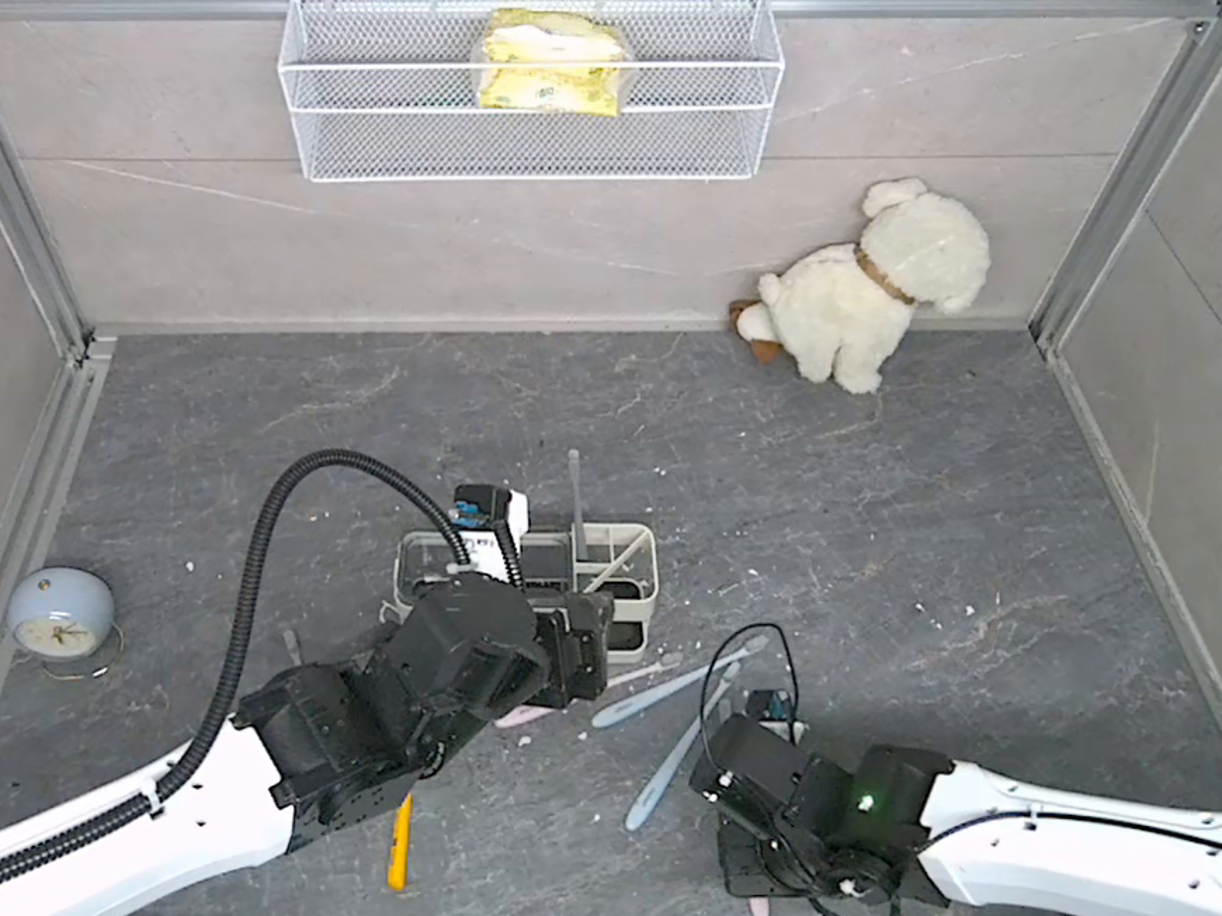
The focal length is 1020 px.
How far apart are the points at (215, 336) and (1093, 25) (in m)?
0.989
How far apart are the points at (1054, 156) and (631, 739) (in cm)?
75.5
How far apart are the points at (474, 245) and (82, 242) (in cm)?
44.5
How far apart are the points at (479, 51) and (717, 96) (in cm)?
21.3
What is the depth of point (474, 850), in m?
0.852
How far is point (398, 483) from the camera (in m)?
0.631
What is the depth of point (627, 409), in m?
1.157
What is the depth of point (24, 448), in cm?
118.8
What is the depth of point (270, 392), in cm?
117.8
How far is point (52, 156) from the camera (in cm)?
109.1
